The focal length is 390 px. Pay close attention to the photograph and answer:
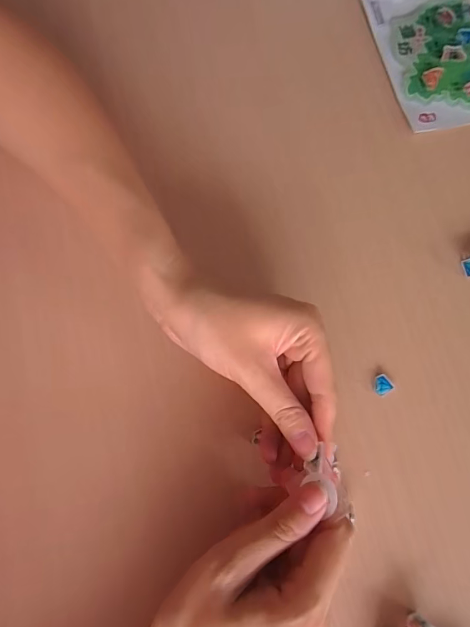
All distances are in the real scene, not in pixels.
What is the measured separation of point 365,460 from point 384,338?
82 millimetres

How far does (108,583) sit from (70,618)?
0.096 ft

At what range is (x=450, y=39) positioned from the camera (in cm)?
32.2

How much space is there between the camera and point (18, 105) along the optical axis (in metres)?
0.26

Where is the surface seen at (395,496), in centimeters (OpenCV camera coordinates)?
(10.3, 11.8, 23.5)

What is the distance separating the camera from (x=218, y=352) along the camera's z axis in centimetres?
20.5

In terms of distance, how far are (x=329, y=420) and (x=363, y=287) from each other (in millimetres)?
105

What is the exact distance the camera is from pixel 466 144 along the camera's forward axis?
0.990ft

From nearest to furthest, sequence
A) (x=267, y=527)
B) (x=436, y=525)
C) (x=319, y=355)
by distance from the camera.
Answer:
(x=267, y=527), (x=319, y=355), (x=436, y=525)

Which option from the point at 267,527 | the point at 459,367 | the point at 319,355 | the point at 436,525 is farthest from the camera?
the point at 459,367

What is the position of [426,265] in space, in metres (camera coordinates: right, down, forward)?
(0.138, -0.033, 0.277)

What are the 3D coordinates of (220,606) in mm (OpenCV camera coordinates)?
(-6, 132, 166)

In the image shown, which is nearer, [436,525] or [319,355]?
[319,355]

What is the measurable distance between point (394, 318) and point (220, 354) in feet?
0.44

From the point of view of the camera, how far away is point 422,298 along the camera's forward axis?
271 mm

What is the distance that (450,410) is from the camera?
251 mm

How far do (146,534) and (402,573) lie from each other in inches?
6.28

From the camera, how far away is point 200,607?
0.17m

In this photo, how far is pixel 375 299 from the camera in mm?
267

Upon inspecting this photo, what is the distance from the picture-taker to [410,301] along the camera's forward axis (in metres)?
0.27

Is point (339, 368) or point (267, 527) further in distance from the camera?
point (339, 368)

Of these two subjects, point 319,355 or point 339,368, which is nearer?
point 319,355

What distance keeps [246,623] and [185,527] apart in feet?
0.27
